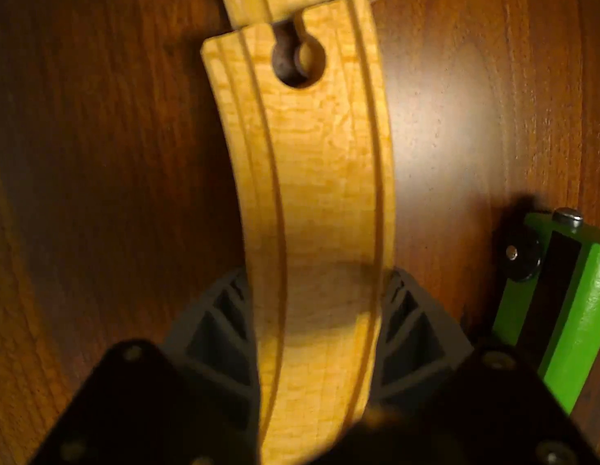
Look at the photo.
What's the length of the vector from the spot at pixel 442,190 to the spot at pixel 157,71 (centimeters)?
Roughly 9.5 cm.
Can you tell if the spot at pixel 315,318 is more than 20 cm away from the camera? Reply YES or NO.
NO.
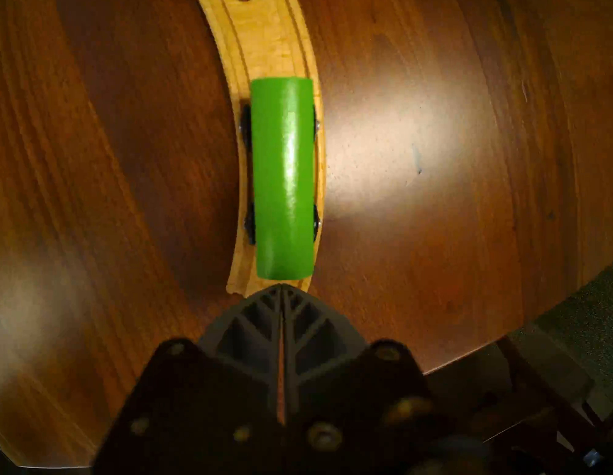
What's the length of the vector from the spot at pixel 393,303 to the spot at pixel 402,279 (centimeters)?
Roughly 1.5 cm.
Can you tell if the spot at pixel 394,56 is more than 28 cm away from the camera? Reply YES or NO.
NO.
